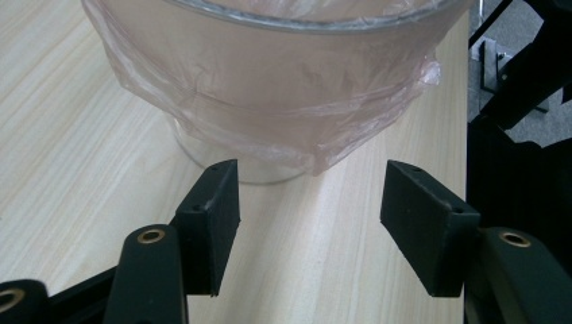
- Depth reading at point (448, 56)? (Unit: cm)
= 31.1
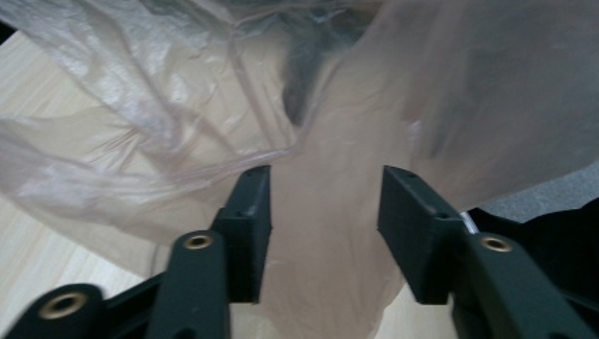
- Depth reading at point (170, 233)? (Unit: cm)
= 30.3
